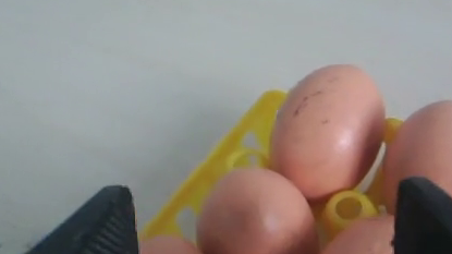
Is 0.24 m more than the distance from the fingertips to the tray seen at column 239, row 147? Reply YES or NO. YES
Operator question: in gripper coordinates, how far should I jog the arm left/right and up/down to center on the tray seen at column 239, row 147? left by 0.009 m, down by 0.044 m
